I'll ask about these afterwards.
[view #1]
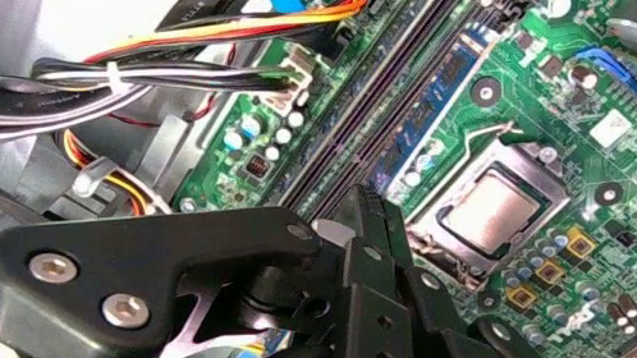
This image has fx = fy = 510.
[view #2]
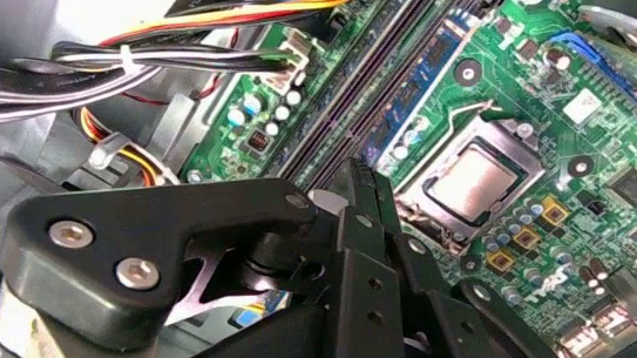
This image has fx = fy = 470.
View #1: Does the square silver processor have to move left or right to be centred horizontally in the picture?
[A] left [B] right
[A]
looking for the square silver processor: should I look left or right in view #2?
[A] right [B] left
[A]
